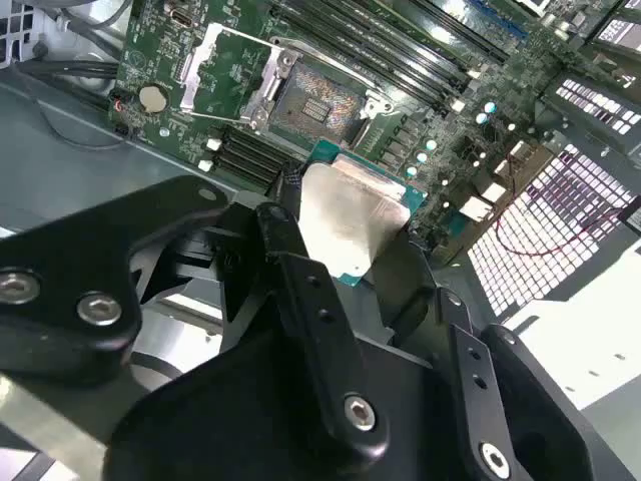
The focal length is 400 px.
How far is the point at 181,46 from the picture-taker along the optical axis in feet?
0.923

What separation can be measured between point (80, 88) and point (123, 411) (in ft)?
1.107

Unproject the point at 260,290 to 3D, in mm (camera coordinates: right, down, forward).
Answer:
(-14, 12, 94)

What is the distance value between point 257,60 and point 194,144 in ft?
0.284

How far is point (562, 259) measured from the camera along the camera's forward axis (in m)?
0.244

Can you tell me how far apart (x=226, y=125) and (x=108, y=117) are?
93mm

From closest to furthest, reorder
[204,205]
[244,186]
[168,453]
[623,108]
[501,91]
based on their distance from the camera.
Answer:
[168,453], [204,205], [623,108], [501,91], [244,186]

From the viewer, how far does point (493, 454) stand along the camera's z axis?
0.067 meters

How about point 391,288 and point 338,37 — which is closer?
point 391,288

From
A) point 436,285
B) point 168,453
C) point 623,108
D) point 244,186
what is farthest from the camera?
point 244,186

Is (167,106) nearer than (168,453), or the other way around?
(168,453)

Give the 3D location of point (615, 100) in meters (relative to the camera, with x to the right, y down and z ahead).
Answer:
(0.169, -0.079, 0.224)

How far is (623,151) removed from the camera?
212 millimetres

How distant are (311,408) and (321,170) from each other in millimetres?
89

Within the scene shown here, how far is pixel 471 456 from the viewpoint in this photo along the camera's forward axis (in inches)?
2.54

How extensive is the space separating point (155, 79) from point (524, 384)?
1.000 feet

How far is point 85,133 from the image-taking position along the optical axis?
0.981 feet

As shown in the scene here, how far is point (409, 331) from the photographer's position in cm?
11.7

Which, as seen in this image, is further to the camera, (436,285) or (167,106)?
(167,106)

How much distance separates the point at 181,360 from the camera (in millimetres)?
390

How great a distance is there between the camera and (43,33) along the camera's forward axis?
29.3 cm

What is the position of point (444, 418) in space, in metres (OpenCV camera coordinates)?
(0.024, 0.035, 0.076)

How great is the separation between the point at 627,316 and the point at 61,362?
610mm
